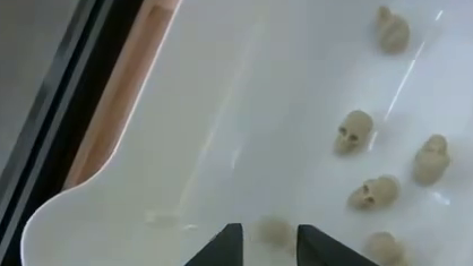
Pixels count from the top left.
Query: Find the gripper displacement, left-right and up-down in the camera view, that aligns it with the white bin at [212, 105]. [inches]
Result: 0.9 in to the left, then 1.1 in up.
Query: How far should the end effector advance along its axis to be level with the white bin at [212, 105], in inches?
Result: Approximately 3.2 in.
